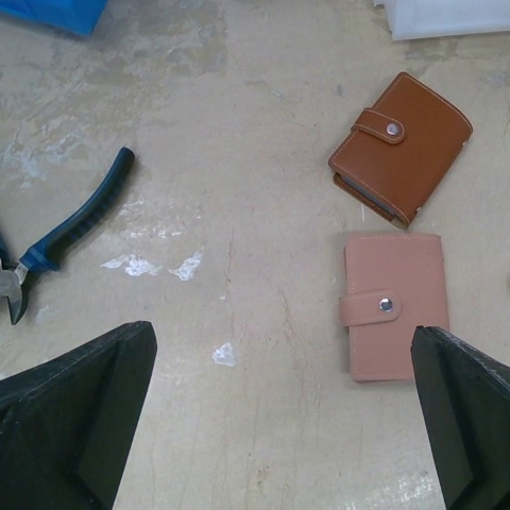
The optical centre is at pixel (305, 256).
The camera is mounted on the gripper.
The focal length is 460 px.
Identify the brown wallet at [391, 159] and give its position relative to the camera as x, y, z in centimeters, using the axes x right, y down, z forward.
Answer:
(6.7, -7.5, 35.6)
